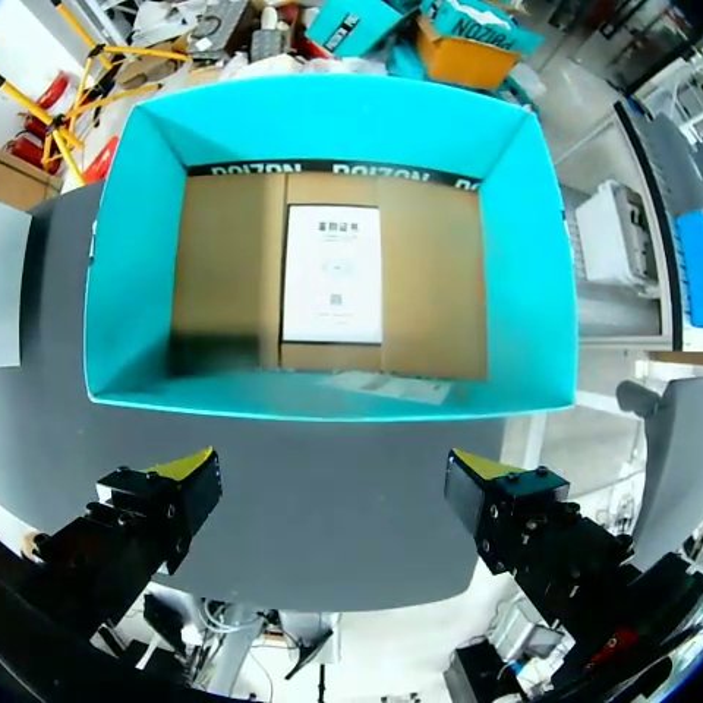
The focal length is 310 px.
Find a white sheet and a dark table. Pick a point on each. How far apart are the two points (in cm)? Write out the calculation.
White sheet: at (334, 274), depth ≈ 34.7 cm
Dark table: at (303, 542), depth ≈ 35.2 cm
Offset in the image plane ≈ 34.5 cm
Depth offset = 35.2 − 34.7 = 0.5 cm
Straight-line distance = √(offset in the image plane² + depth offset²) = √(34.5² + 0.5²) = 34.5 cm
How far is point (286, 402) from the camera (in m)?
0.21
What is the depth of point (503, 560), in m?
0.06
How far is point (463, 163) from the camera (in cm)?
29.5
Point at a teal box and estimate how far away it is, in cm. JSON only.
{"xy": [303, 393], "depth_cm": 23.6}
